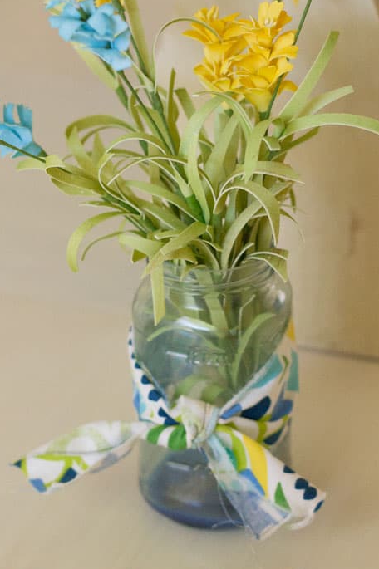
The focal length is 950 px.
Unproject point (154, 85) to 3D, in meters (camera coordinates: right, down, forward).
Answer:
(-0.02, -0.11, 0.52)

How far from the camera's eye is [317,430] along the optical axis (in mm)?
732

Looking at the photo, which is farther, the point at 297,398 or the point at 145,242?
the point at 297,398

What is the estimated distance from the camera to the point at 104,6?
1.49 feet

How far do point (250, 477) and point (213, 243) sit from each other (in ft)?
0.49

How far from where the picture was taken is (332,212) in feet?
2.57

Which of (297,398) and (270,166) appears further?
(297,398)

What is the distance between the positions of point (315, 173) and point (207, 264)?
22cm

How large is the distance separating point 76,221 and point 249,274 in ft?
1.17

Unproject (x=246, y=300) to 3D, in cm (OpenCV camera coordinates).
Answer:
(4, 1, 60)

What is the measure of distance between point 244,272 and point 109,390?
0.24 m

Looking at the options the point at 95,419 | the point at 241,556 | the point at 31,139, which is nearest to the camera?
the point at 31,139

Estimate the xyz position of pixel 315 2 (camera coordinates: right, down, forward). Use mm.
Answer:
(95, -212, 709)

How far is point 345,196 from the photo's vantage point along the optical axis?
78cm

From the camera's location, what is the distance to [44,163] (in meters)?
0.53

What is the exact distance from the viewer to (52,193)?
0.91 metres

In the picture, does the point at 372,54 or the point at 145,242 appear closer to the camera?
the point at 145,242

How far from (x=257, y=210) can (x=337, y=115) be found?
77mm

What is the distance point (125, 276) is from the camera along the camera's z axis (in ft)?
3.02

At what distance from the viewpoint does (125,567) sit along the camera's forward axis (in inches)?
23.8

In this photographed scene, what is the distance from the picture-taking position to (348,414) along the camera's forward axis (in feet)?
2.46

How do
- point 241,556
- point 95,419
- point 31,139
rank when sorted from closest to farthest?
point 31,139
point 241,556
point 95,419

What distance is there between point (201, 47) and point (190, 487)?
34 cm
